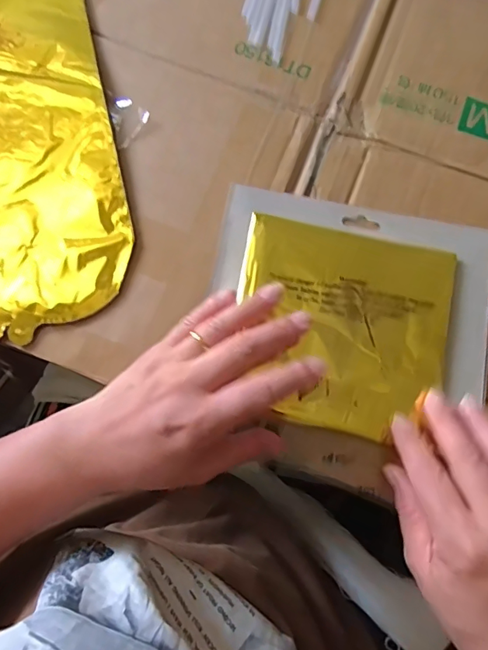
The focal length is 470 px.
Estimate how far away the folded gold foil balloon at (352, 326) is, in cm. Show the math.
Edges: (237, 299), (446, 343)
Physical size ≈ 14.7 cm
Apparent size = √((446 - 237)² + (343 - 299)²) = 214 px
Depth = focal length × physical size / apparent size = 470 × 14.7 / 214 = 32.3 cm
